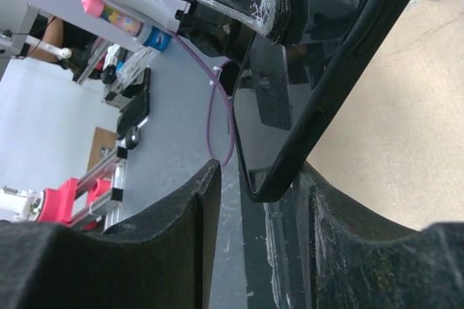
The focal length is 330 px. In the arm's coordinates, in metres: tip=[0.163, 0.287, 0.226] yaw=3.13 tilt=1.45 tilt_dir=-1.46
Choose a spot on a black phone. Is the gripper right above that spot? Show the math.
Black phone: at (298, 78)
Going straight down, the gripper lands at: (257, 165)
Offset right in the picture ≈ 0.044 m
Offset up in the picture ≈ 0.015 m
Picture right, in the arm's axes = (cos(yaw), sin(yaw)) = (cos(3.13), sin(3.13)) = (-1.000, 0.012)
Picture up, in the arm's axes = (-sin(yaw), cos(yaw)) = (-0.012, -1.000)
Move = offset right × picture right + offset up × picture up = 0.044 × (-1.000, 0.012) + 0.015 × (-0.012, -1.000) = (-0.044, -0.014) m
New position = tip + move = (0.163, 0.287) + (-0.044, -0.014) = (0.119, 0.273) m
Distance to move = √((-0.044)² + (-0.014)²) = 0.046 m
Lined up (within 0.02 m)? 0.046 ≥ 0.02, so no
